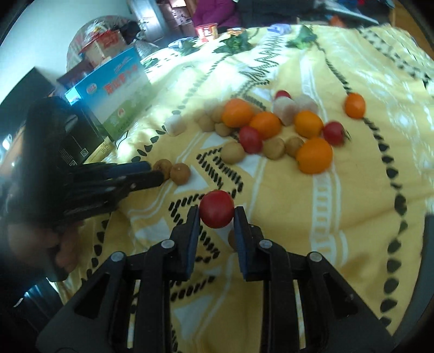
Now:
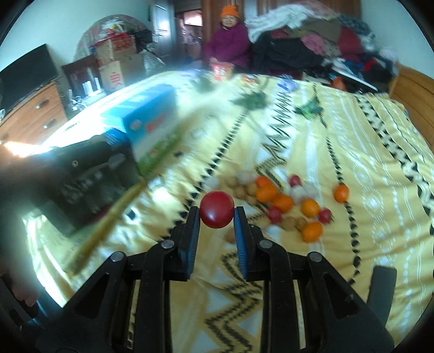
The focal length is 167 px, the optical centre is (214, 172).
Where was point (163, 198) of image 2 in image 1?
[123, 150]
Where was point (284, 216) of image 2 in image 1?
[267, 141]
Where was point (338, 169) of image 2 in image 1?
[345, 84]
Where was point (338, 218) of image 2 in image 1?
[355, 136]
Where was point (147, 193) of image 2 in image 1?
[114, 151]
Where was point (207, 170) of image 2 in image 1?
[173, 112]
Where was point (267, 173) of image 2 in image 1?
[244, 98]
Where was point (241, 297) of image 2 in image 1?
hidden
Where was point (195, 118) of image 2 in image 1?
[172, 74]
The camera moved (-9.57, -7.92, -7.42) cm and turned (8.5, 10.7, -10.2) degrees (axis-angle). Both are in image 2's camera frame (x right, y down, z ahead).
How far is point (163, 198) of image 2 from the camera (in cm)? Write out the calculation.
Same point in image 1: (123, 150)
Lens distortion: too large to triangulate
Depth: about 29.6 cm
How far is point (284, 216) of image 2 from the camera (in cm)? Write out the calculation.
Same point in image 1: (267, 141)
Lens distortion: too large to triangulate
Depth: about 27.7 cm
